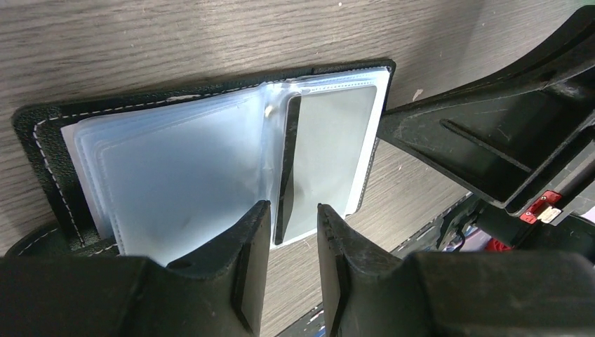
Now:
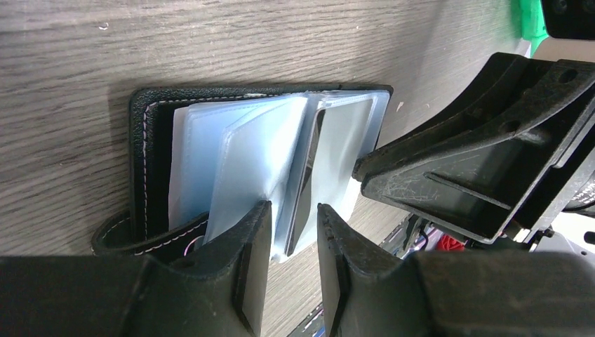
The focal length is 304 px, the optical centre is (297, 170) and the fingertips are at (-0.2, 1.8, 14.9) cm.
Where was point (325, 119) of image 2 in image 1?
[301, 111]
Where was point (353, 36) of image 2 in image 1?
[334, 14]
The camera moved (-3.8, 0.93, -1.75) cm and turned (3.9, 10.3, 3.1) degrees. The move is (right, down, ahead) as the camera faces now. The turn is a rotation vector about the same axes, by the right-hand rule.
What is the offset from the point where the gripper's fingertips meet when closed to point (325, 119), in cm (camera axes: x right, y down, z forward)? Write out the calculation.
Match in image 1: (301, 111)
Lens distortion: small
With the camera's turn undone = (301, 111) rotated by (-3.9, -10.3, -3.1) degrees = (243, 133)
Shift in x = 243 - 325 = -82 px
Pixels from centre = 243 - 297 = -54 px
Depth = (focal length · move right - pixels from centre · move ahead) / shift = (304 · (-3.8) - (-54) · (-1.75)) / (-82) = (-1155.2 - 94.5) / (-82) = -1249.7 / (-82) = 15.2 cm
Right of the camera = (x - centre x) · depth / focal length = (325 - 297) · 15.2 / 304 = 1.4 cm
Down from the camera = (y - centre y) · depth / focal length = (119 - 170) · 15.2 / 304 = -2.5 cm
From the fingertips = (right, down, depth) - fingertips = (1.4, -2.5, 15.2) - (-0.2, 1.8, 14.9) = (1.6, -4.3, 0.3) cm
Between the fingers? no
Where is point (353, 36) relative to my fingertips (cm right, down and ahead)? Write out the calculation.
Match in image 1: (334, 14)
Lens distortion: small
With the camera's turn undone = (334, 14) rotated by (-3.9, -10.3, -3.1) degrees = (271, 40)
Shift in x = 271 - 353 = -82 px
Pixels from centre = 271 - 297 = -26 px
Depth = (focal length · move right - pixels from centre · move ahead) / shift = (304 · (-3.8) - (-26) · (-1.75)) / (-82) = (-1155.2 - 45.5) / (-82) = -1200.7 / (-82) = 14.6 cm
Right of the camera = (x - centre x) · depth / focal length = (353 - 297) · 14.6 / 304 = 2.7 cm
Down from the camera = (y - centre y) · depth / focal length = (36 - 170) · 14.6 / 304 = -6.4 cm
From the fingertips = (right, down, depth) - fingertips = (2.7, -6.4, 14.6) - (-0.2, 1.8, 14.9) = (2.9, -8.2, -0.3) cm
Between the fingers? no
